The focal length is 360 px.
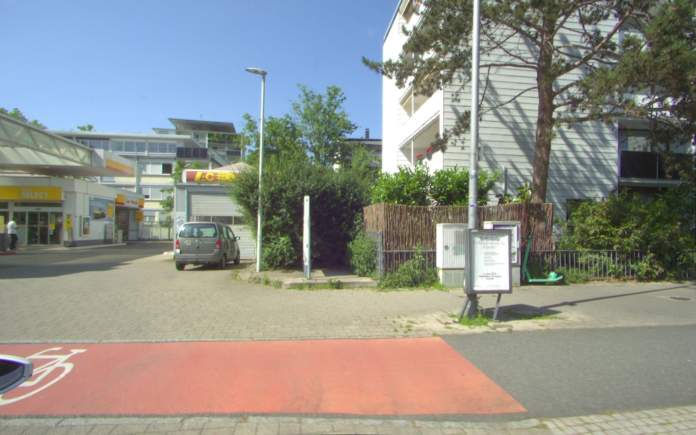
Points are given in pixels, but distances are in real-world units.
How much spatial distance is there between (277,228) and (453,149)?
8.22 metres

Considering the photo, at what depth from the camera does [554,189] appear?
15058 mm

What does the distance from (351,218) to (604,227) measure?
6721 millimetres

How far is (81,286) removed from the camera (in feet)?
25.6

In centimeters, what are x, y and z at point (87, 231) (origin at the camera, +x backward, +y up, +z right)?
(-2425, -51, -1775)

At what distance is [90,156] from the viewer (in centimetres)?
2222

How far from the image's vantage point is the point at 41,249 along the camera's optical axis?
802 inches

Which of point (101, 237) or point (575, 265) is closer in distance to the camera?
point (575, 265)

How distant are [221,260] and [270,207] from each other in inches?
141

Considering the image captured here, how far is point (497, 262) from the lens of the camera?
5.31 m

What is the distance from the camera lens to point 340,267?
10768mm

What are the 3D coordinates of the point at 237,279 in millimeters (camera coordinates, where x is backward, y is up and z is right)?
(-9244, -1383, -2875)

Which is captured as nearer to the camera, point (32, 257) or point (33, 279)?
point (33, 279)

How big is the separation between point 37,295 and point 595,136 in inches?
758

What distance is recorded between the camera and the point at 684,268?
934 centimetres

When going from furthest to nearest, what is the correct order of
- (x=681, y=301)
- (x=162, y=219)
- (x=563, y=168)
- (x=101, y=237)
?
1. (x=162, y=219)
2. (x=101, y=237)
3. (x=563, y=168)
4. (x=681, y=301)

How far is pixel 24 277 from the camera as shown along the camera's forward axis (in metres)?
9.37

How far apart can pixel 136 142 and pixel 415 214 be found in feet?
148

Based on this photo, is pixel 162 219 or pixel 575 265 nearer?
pixel 575 265

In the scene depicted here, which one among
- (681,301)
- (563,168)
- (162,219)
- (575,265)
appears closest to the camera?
(681,301)

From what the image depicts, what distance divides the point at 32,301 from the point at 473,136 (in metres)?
7.94

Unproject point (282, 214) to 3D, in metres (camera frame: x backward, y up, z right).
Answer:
(-10.25, 0.27, -1.90)

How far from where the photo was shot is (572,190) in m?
15.2
